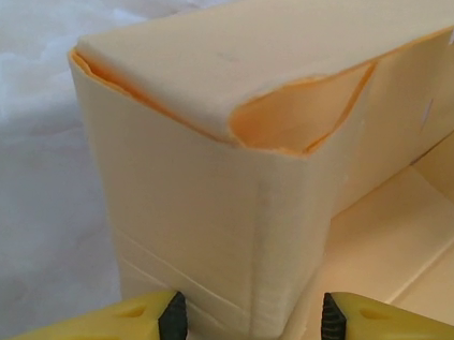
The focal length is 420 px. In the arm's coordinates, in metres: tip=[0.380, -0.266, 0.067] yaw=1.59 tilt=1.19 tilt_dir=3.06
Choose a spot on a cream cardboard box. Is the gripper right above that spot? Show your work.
Cream cardboard box: at (234, 92)
Spot straight below the gripper: (254, 311)
Offset right in the picture ≈ -0.016 m
Offset up in the picture ≈ 0.008 m
Picture right, in the arm's axes = (cos(yaw), sin(yaw)) = (cos(1.59), sin(1.59)) = (-0.019, 1.000)
Picture up, in the arm's axes = (-sin(yaw), cos(yaw)) = (-1.000, -0.019)
Move = offset right × picture right + offset up × picture up = -0.016 × (-0.019, 1.000) + 0.008 × (-1.000, -0.019) = (-0.008, -0.016) m
Target = tip + move = (0.380, -0.266) + (-0.008, -0.016) = (0.372, -0.282) m
Length of the move = √((-0.008)² + (-0.016)²) = 0.018 m
Lined up (within 0.02 m)? 0.018 < 0.02, so yes
